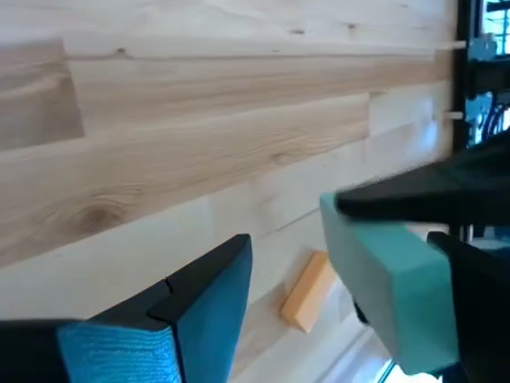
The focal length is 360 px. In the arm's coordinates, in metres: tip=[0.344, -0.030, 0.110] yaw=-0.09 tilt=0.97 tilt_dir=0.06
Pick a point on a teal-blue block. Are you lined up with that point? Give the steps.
Teal-blue block: at (392, 283)
Going straight down, the gripper lands at: (131, 197)
Offset right in the image ≈ -0.017 m, ignoring height (the point only appears right of the landing spot because of the viewpoint)
Offset up in the image ≈ 0.003 m
Image right, in the arm's axes = (cos(yaw), sin(yaw)) = (cos(-0.09), sin(-0.09)) = (0.996, -0.090)
Image up, in the arm's axes = (-sin(yaw), cos(yaw)) = (0.090, 0.996)
Move = offset right × image right + offset up × image up = -0.017 × (0.996, -0.090) + 0.003 × (0.090, 0.996) = (-0.017, 0.005) m
Goal = tip + move = (0.344, -0.030) + (-0.017, 0.005) = (0.327, -0.025) m
Length of the move = √((-0.017)² + 0.005²) = 0.018 m
Lined up (within 0.02 m)? 0.018 < 0.02, so yes
